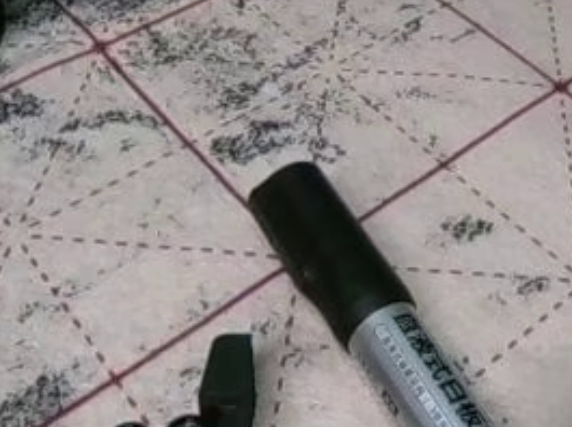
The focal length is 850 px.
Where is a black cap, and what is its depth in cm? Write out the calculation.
Pixel: (320, 242)
Opposite edges: (289, 275), (359, 225)
Size in the image = sqrt((359 - 289)^2 + (275 - 225)^2) = 86 px
Real size ≈ 2.0 cm
Depth = focal length * real size / size in the image = 850 * 2.0 / 86 = 19.8 cm
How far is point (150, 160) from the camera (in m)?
0.229
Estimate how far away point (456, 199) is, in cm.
22.5
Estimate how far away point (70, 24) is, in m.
0.268
